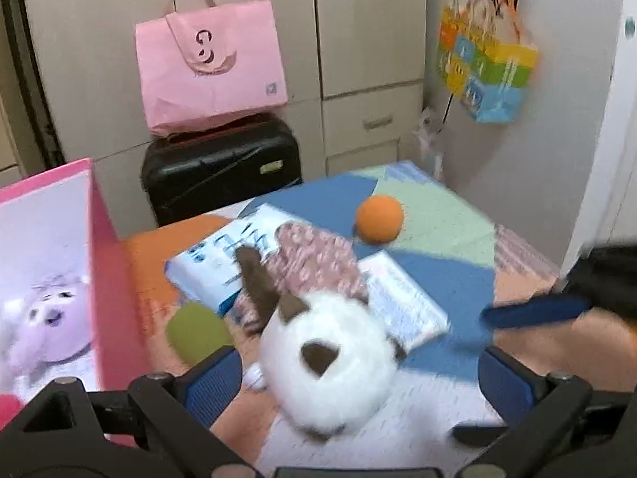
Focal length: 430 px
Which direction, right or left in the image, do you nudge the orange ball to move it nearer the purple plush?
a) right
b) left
b

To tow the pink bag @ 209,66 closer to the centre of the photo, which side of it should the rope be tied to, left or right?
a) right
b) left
a

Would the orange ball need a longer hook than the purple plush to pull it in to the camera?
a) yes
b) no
a

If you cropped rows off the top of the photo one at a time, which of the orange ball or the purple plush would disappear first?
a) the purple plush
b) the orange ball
b

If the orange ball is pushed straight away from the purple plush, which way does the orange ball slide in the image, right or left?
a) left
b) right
b

